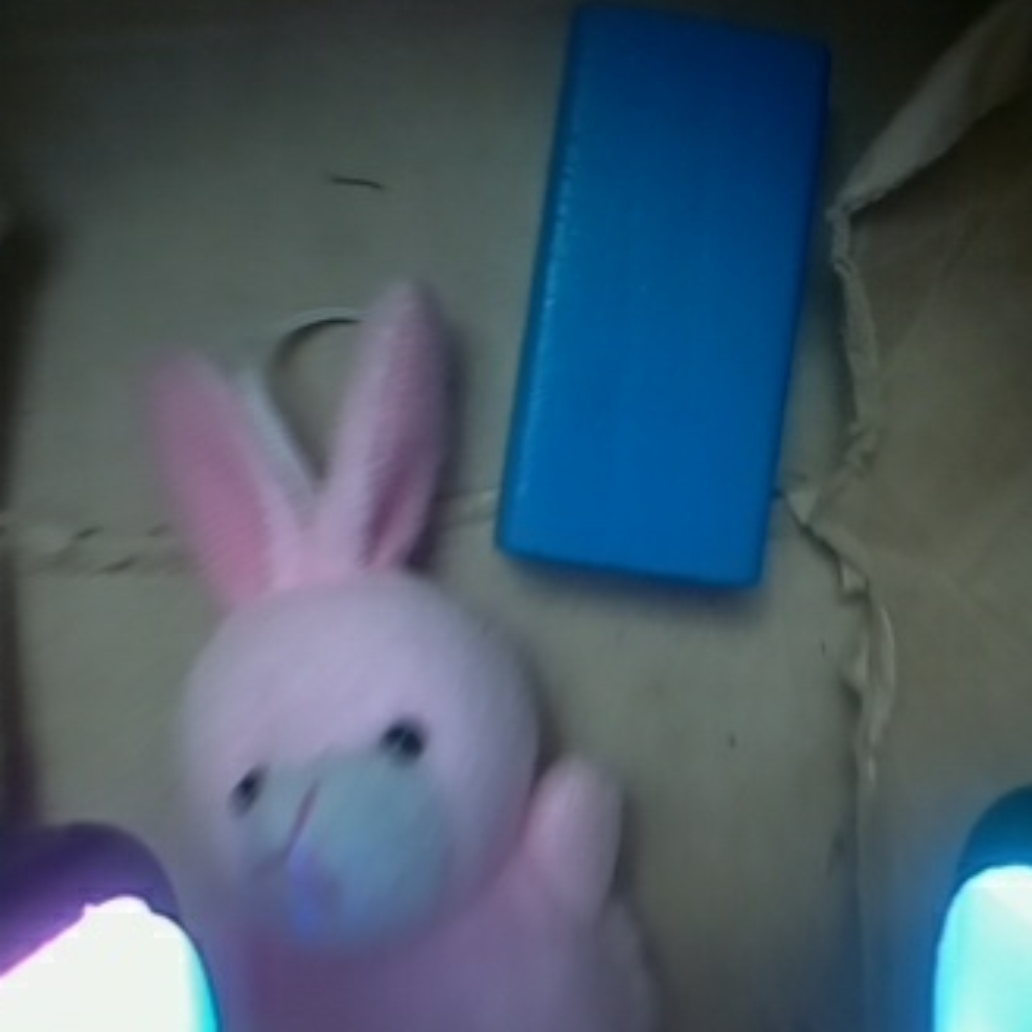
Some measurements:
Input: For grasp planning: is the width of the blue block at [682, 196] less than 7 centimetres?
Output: Yes
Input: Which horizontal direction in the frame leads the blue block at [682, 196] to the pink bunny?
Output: left
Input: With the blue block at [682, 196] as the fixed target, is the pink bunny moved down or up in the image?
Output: up
